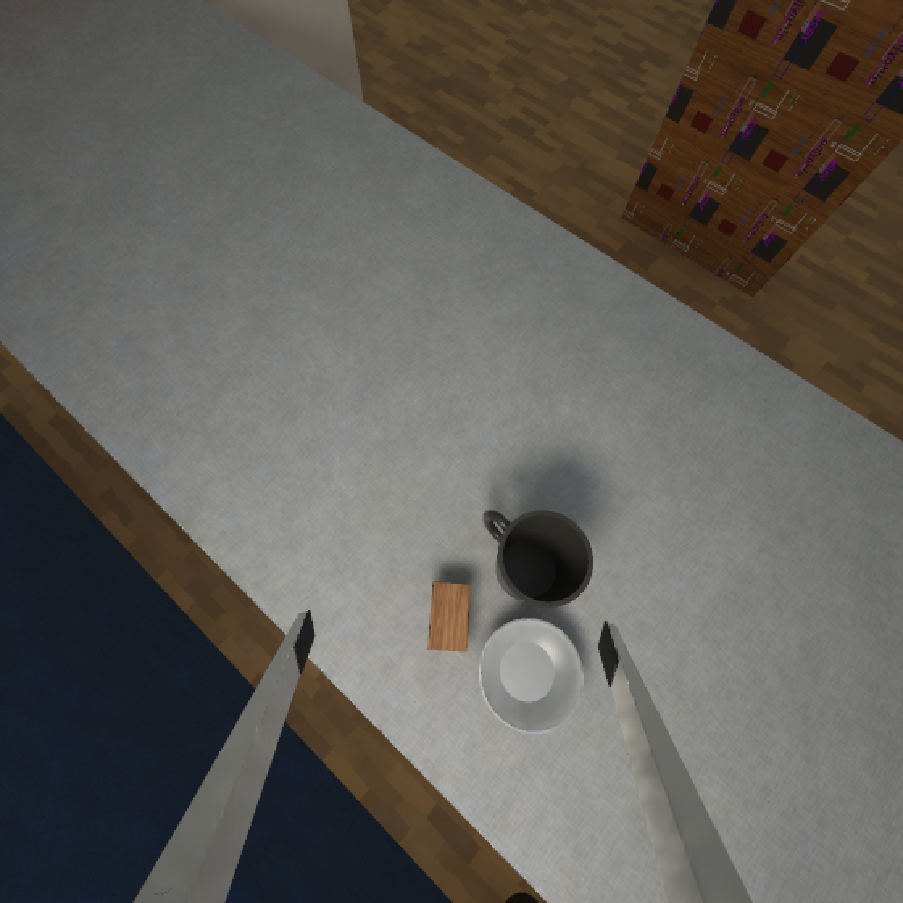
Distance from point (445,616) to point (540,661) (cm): 10.9 centimeters
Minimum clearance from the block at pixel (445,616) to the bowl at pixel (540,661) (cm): 1.4 centimeters
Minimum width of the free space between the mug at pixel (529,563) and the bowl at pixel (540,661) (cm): 1.4 centimeters
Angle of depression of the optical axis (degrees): 70°
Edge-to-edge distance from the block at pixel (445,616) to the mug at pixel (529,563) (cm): 2.9 centimeters
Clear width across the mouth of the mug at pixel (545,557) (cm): 7.6 centimeters
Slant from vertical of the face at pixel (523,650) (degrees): 88°
